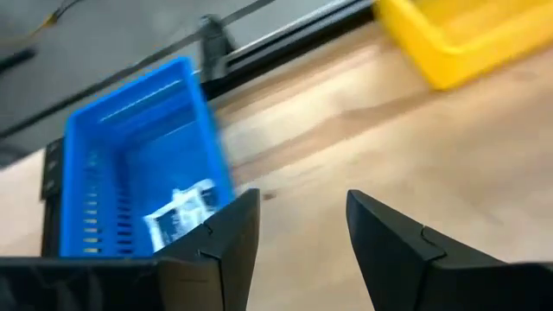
Sliding the blue bin at pixel (130, 164) over to the yellow bin at pixel (457, 34) would move it in the image in this vertical direction: up.
Looking at the gripper, you'd find the blue bin at pixel (130, 164) off to the left in this shot.
Which way the yellow bin at pixel (457, 34) moves to reach the blue bin at pixel (130, 164), left or right in the image: left.
